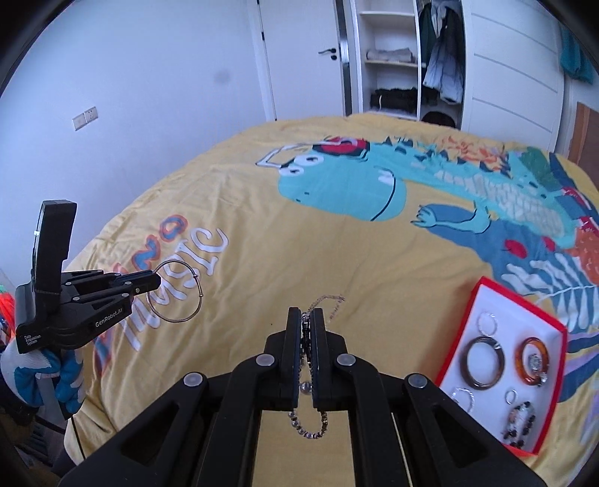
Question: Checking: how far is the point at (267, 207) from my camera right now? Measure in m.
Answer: 0.492 m from the camera.

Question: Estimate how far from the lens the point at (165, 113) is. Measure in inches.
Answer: 46.2 in.

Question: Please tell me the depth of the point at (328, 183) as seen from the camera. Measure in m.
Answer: Roughly 0.535 m.

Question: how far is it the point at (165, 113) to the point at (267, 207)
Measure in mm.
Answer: Close to 1437 mm.

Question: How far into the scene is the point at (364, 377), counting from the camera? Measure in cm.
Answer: Looks like 6.8 cm.

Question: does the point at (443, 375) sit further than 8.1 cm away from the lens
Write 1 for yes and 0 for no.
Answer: 1

